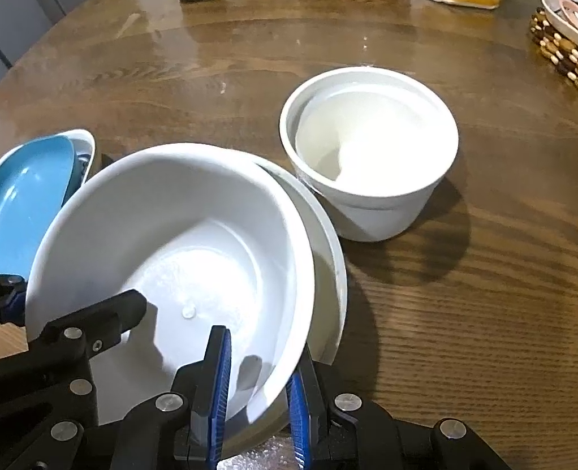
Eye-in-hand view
point (412,353) distance from lens: 16.4 cm
real distance point (123,11) to point (69,26): 12.6 cm
distance from camera to point (123,11): 39.7 cm
extra depth of point (95,50) over point (452,267): 16.8 cm
